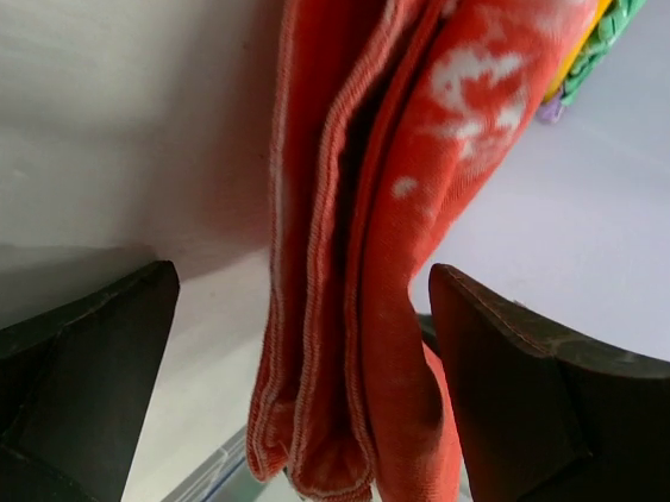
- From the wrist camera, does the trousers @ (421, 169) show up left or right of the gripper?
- Right
